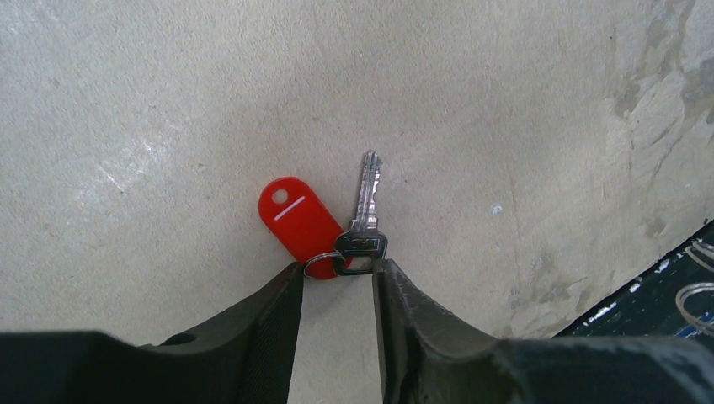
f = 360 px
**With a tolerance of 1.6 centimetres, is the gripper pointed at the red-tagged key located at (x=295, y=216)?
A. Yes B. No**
B. No

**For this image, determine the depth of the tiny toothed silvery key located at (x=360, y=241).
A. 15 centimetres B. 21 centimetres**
A. 15 centimetres

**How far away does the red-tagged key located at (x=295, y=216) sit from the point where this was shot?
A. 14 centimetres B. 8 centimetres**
A. 14 centimetres

